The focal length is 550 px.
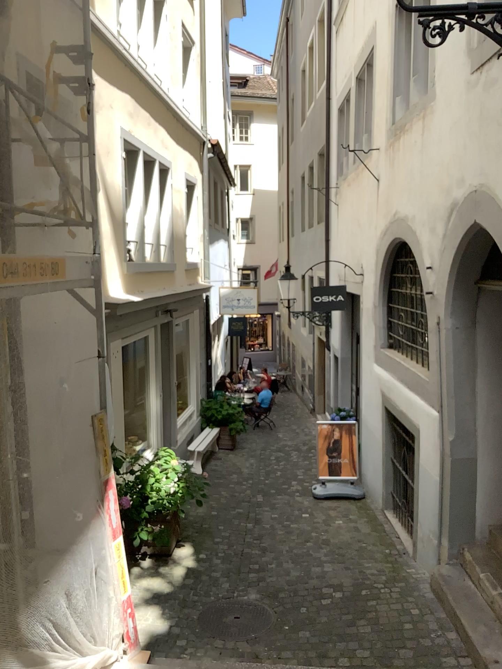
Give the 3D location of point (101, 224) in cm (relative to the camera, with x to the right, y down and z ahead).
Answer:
(-105, -76, 389)

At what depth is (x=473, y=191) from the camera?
429 centimetres

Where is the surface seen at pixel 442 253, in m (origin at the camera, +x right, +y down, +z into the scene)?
(1.63, -0.68, 4.77)

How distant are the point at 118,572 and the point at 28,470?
1.90 m

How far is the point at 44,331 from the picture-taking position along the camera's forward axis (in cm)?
286

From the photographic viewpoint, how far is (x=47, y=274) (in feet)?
9.46

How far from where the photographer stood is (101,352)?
4.00 meters

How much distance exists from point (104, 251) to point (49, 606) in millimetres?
2264

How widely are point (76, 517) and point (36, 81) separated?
2.47 metres

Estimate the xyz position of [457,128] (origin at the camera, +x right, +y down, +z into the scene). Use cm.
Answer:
(166, -165, 447)

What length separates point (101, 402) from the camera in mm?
4023

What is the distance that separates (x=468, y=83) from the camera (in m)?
4.24

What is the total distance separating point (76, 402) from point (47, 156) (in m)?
1.45

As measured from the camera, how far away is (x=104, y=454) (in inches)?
159

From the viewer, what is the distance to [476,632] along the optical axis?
4242 mm

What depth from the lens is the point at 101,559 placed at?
3.74m
